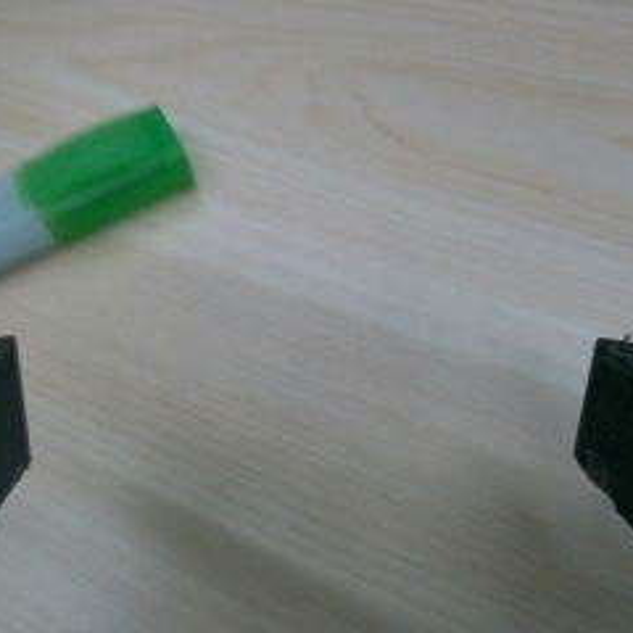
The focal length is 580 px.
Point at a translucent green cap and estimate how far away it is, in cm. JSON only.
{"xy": [117, 167], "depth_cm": 14.3}
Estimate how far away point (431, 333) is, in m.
0.127
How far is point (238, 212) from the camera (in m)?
0.149
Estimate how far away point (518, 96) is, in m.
0.153
